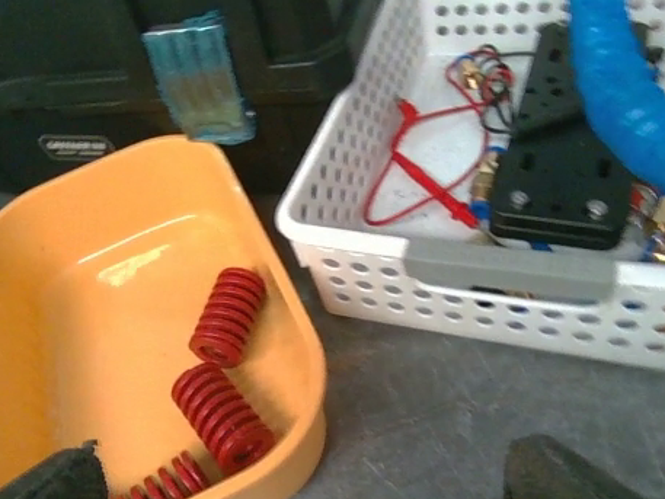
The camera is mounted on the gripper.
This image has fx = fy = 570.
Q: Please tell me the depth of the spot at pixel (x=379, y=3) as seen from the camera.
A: Somewhere near 36.8 cm.
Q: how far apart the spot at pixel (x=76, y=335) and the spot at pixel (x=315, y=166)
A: Roughly 18.7 cm.
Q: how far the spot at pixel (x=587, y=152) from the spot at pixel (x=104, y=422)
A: It comes to 31.2 cm.
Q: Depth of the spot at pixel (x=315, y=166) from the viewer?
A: 29.1 cm, roughly.
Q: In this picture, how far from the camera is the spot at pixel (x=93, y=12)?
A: About 30.1 cm from the camera.
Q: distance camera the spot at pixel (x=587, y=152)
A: That's 33.6 cm.
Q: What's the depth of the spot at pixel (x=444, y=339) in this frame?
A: 30.3 cm or so.
